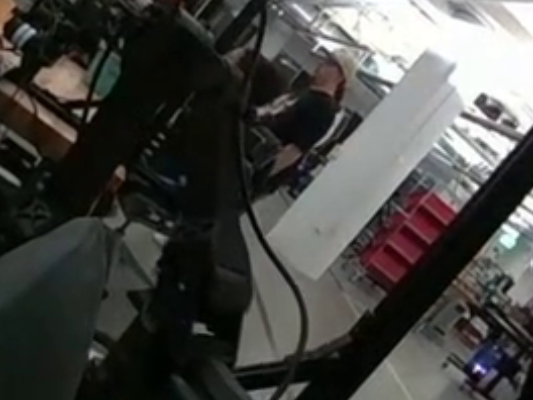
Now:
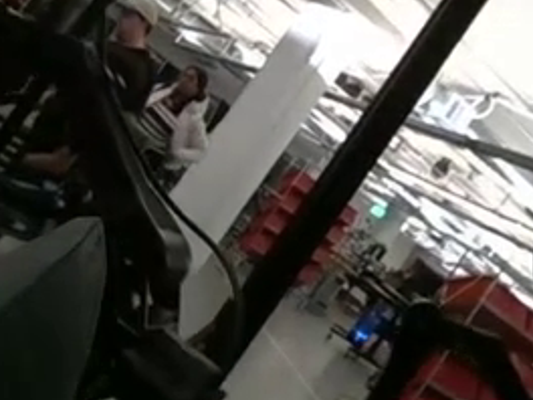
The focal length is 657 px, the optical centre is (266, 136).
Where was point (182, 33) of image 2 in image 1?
[320, 43]
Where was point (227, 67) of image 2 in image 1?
[362, 80]
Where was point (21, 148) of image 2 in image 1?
[163, 143]
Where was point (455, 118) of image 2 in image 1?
out of view
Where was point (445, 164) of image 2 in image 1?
out of view
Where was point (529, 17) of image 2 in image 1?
out of view
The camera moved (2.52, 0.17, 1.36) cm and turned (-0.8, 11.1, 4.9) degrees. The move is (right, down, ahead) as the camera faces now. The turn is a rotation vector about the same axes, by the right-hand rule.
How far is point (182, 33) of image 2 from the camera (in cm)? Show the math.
Match in image 1: (320, 43)
Lens distortion: small
With the camera's turn undone = (320, 43) rotated by (0.8, -11.1, -4.9) degrees = (184, 34)
Disparity in x = 184 - 182 = 2 px, too small to triangulate
Depth by eye: about 557.4 cm
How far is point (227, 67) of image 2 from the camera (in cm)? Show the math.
Match in image 1: (362, 80)
Lens distortion: small
With the camera's turn undone = (362, 80) rotated by (0.8, -11.1, -4.9) degrees = (229, 69)
Disparity in x = 229 - 227 = 2 px, too small to triangulate
Depth by eye: about 558.2 cm
